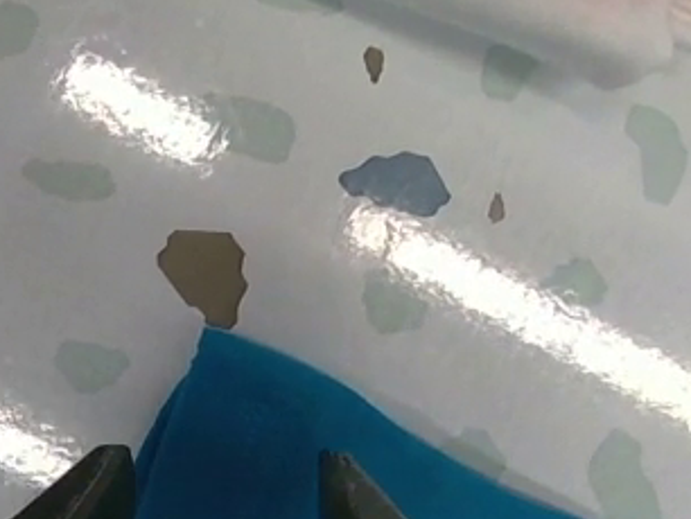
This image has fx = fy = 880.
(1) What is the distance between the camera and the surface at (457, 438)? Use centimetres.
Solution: 17
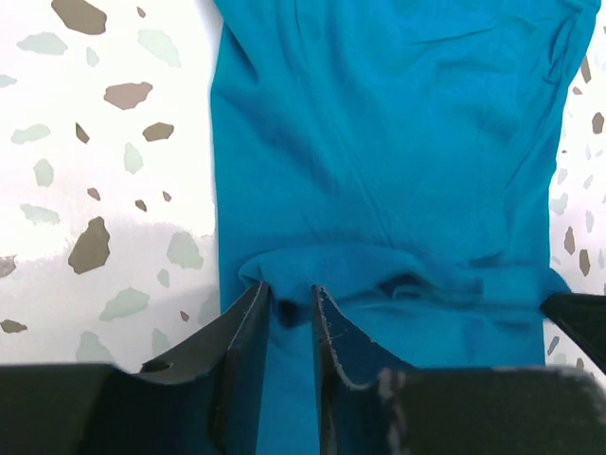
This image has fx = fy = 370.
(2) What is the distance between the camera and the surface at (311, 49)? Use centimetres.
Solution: 20
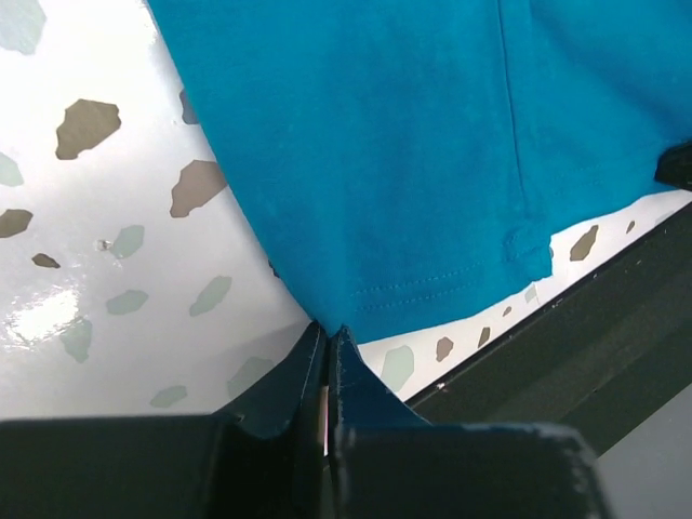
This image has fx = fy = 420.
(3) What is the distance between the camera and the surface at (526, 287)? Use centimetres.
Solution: 18
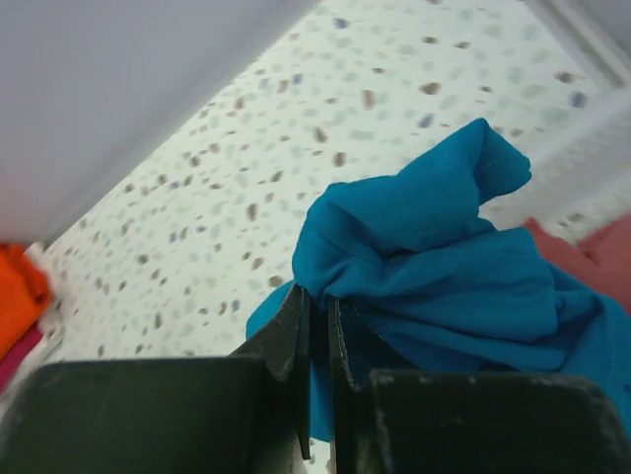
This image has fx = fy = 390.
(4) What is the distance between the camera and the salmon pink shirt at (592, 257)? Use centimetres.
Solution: 33
